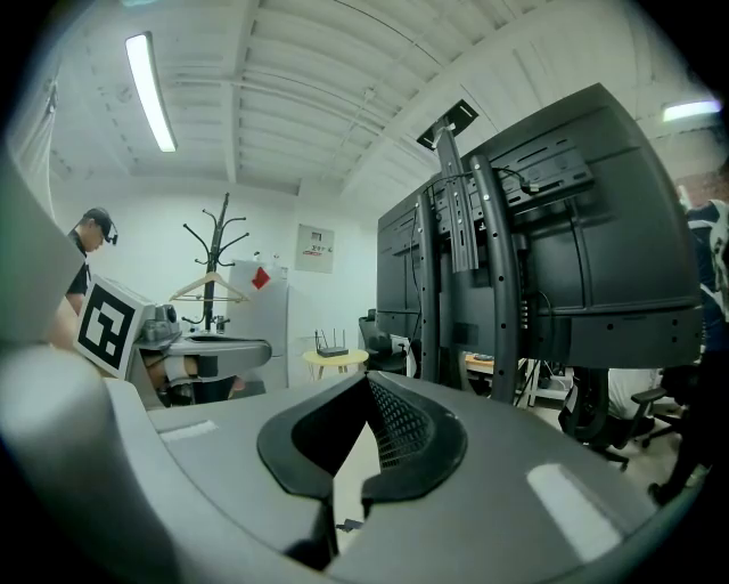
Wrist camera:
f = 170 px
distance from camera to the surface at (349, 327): 2.23 m
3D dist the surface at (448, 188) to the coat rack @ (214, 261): 1.11 m
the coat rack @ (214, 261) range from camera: 0.73 m
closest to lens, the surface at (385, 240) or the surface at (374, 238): the surface at (385, 240)
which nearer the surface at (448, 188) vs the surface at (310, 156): the surface at (448, 188)
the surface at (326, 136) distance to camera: 1.48 m
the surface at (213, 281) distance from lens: 0.72 m
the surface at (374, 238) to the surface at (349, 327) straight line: 1.41 m
